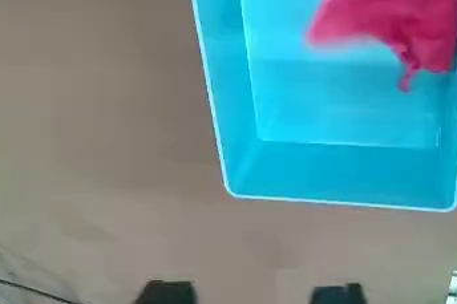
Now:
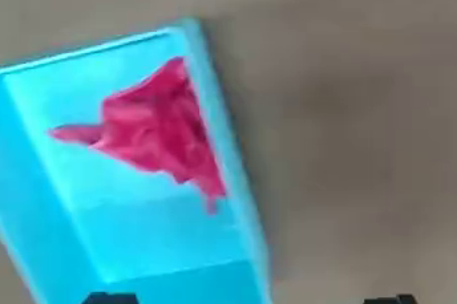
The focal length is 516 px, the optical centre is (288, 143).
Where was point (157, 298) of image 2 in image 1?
[318, 166]
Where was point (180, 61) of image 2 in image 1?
out of view
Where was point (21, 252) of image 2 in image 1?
[215, 84]
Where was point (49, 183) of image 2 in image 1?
[242, 21]
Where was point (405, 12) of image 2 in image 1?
out of view
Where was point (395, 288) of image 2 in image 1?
out of view
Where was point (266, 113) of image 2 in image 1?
out of view
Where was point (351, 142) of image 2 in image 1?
out of view
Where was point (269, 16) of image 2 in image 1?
out of view
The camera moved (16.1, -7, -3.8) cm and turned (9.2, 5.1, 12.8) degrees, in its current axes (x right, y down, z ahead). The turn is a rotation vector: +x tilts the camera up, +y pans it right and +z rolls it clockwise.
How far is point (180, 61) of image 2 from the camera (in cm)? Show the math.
Match in image 1: out of view, so can't triangulate
Depth by eye ≈ 52.8 cm
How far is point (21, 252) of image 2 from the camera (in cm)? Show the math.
Match in image 1: (215, 84)
Lens distortion: small
Without the rotation = (215, 84) rotated by (-9.2, -5.1, -12.8) degrees = (166, 189)
Shift in x = 166 - 21 = 145 px
Pixels from centre = 166 - 288 = -122 px
Depth = (focal length · move right - pixels from centre · move ahead) / shift = (516 · 16.1 - (-122) · (-3.8)) / 145 = (8307.6 - 463.6) / 145 = 7844 / 145 = 54.1 cm
